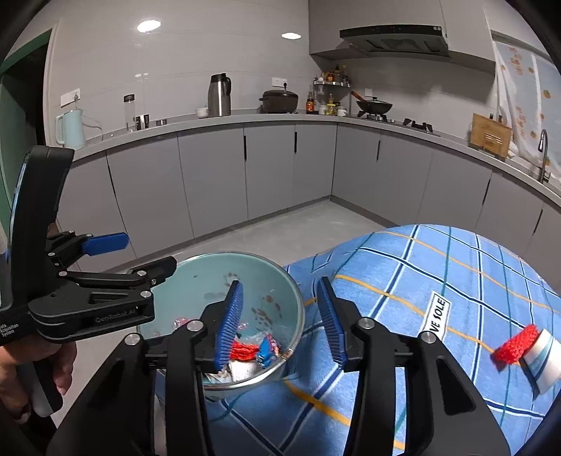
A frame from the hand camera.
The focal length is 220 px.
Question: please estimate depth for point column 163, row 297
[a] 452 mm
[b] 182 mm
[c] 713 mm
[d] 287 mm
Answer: d

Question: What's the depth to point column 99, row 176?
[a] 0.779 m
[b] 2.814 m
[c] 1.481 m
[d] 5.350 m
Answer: a

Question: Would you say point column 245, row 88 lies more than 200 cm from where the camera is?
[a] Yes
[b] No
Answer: b

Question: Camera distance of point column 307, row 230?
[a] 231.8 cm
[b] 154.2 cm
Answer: b

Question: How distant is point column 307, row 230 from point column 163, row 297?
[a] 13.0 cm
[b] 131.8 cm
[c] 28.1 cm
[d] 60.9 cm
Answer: b

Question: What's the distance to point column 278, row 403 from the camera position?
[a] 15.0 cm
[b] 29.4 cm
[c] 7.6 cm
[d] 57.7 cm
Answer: a

